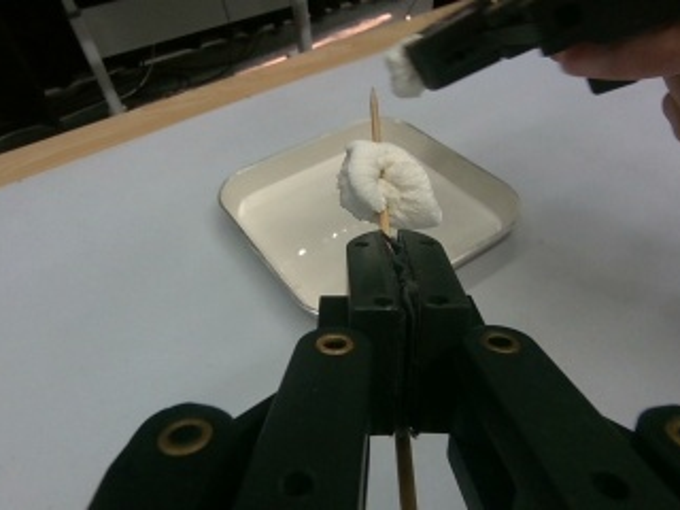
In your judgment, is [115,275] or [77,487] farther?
[115,275]

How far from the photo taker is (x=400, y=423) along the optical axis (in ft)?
0.27

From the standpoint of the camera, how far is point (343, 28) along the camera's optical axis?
219.7 cm

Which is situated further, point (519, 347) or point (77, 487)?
point (77, 487)

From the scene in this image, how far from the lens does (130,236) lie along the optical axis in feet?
1.00

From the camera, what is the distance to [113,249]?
0.980 feet

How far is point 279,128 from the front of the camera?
1.270 feet

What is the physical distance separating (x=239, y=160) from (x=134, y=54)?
1.87 meters

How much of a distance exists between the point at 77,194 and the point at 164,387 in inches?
7.73

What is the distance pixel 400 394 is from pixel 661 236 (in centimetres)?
26.5

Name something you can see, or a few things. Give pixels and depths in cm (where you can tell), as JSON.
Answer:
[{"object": "thin wooden skewer", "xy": [375, 113]}, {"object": "white marshmallow", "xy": [385, 183], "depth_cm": 10.0}]

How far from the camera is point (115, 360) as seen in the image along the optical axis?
0.785 feet

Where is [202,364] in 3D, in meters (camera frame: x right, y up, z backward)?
(-0.069, -0.055, -0.234)

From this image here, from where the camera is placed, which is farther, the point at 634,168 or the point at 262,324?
the point at 634,168

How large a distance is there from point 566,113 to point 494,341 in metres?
0.36

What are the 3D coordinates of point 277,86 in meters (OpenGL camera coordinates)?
(-0.066, 0.178, -0.486)

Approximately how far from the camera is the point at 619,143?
0.34m

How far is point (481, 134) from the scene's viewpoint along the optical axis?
35.8cm
